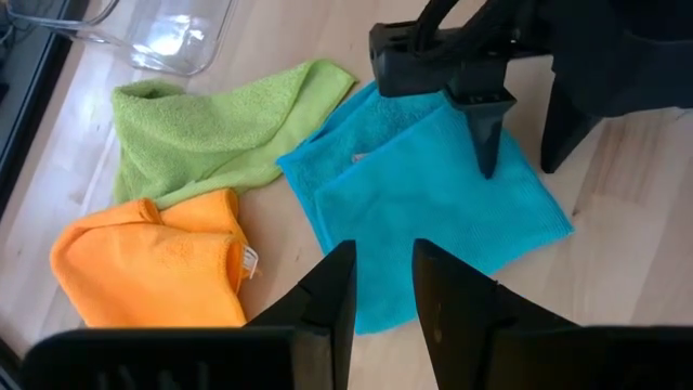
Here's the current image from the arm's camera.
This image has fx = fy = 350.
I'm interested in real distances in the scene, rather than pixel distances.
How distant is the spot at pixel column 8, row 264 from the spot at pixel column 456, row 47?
~58 cm
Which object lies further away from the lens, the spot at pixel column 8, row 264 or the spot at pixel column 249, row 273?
the spot at pixel column 8, row 264
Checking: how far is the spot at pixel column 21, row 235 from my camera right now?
~44 cm
